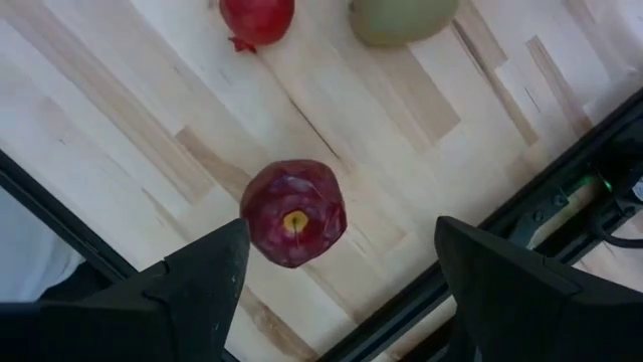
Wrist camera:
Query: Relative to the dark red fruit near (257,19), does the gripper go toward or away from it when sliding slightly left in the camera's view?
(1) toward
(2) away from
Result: 1
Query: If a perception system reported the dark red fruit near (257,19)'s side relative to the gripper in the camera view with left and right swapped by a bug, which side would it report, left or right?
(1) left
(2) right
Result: 2
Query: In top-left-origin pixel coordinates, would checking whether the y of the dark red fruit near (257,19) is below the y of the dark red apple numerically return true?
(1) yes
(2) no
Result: 1
